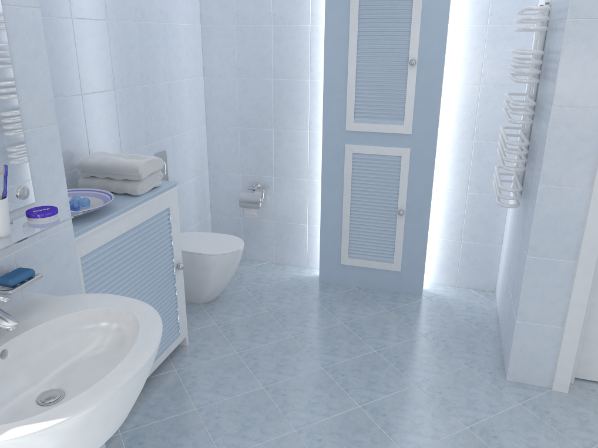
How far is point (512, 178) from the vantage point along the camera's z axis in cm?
320

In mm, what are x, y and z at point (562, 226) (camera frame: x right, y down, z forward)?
(1147, 10, 2267)

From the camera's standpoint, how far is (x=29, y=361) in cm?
141

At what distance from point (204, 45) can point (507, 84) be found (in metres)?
1.95

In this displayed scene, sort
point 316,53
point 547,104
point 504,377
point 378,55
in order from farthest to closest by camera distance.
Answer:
point 316,53 → point 378,55 → point 504,377 → point 547,104

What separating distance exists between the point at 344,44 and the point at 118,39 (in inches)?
49.4

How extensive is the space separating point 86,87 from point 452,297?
2.48 metres

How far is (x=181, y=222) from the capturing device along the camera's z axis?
350cm

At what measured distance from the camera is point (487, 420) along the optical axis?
231 centimetres

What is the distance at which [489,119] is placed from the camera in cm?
315

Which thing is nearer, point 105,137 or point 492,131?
point 105,137

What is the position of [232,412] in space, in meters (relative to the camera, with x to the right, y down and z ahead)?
(-0.30, 0.85, 2.35)

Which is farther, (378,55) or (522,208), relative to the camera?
(378,55)

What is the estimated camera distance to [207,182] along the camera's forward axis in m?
3.81

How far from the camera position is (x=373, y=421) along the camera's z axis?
2293 mm

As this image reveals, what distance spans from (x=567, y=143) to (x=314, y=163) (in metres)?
1.72

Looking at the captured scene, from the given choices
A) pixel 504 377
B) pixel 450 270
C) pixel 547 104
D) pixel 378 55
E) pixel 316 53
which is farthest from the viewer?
pixel 450 270

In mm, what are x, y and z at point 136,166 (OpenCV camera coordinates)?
(-704, -249, 2259)

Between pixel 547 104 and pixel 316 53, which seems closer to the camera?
pixel 547 104

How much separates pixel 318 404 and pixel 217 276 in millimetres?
1088

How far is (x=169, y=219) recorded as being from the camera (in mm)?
2538

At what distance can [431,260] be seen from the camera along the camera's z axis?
139 inches

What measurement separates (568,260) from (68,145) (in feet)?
7.59
